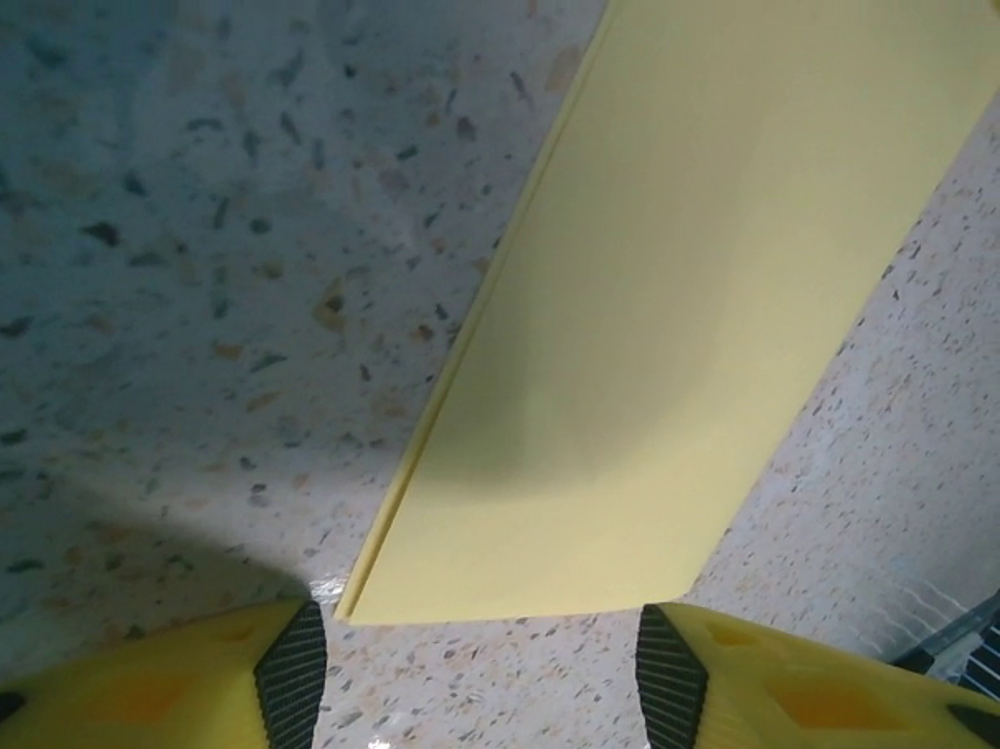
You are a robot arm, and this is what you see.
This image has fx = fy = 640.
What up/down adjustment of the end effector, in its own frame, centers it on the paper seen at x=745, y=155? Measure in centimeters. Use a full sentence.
The gripper's vertical error to the paper seen at x=745, y=155, expressed in its own frame, is 6.1 cm up.
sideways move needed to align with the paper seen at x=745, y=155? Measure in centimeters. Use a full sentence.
For the fingers to line up with the paper seen at x=745, y=155, the hand should shift 3.8 cm to the right.
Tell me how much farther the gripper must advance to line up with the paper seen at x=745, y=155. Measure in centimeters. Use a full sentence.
Moving straight along its axis, the tool tip reaches the level of the paper seen at x=745, y=155 after 3.3 cm.
